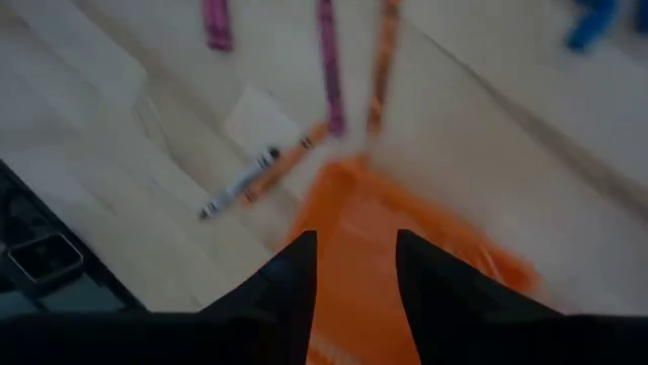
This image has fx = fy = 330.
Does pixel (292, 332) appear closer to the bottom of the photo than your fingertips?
yes
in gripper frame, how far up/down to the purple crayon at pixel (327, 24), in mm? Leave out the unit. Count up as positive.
76
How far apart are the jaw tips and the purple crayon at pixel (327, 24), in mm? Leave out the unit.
152
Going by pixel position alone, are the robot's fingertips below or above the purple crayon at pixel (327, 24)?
below
